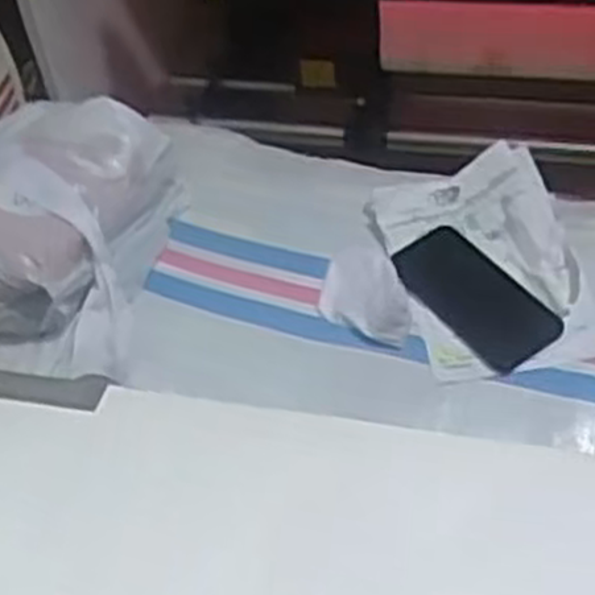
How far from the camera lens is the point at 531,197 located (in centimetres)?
100.7

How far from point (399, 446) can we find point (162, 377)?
0.921 feet

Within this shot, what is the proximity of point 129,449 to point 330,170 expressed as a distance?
18.05 inches

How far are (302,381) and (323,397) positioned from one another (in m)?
0.03

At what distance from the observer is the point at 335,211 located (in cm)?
108.8

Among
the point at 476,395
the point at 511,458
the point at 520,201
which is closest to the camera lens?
the point at 511,458

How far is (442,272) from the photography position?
0.96 metres

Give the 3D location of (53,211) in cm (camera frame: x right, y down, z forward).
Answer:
(-23.0, -8.1, 95.8)

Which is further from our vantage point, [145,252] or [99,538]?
[145,252]

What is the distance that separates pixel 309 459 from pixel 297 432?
26mm

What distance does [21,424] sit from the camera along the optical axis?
82.4 centimetres

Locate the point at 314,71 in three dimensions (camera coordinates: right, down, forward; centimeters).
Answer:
(3.4, -44.7, 204.1)

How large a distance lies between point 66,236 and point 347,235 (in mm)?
285

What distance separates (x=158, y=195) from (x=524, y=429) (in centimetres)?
43.5

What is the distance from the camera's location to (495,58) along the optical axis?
75.63 inches

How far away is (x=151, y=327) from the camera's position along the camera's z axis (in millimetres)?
963

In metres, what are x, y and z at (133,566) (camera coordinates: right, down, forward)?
(-0.117, 0.192, 0.717)

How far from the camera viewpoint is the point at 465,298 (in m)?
0.95

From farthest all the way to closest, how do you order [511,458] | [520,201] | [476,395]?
[520,201] → [476,395] → [511,458]

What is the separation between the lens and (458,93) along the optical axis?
2040 millimetres

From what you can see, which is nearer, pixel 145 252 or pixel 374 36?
pixel 145 252

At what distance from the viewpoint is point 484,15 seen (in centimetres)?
181.5
